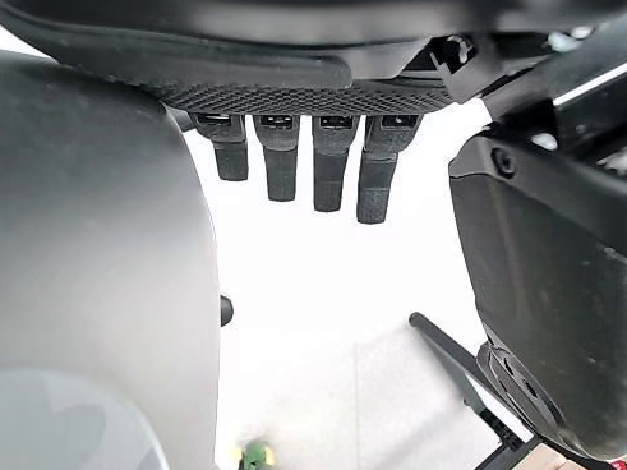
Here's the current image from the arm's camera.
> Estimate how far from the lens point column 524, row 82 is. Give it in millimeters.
68 mm
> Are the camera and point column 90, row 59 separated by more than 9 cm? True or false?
False
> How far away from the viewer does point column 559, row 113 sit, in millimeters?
68 mm
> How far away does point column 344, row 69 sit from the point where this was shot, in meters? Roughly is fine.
0.06 m
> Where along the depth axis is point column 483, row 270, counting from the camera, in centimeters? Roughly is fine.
10 cm
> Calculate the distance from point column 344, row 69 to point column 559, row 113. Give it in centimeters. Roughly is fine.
4 cm
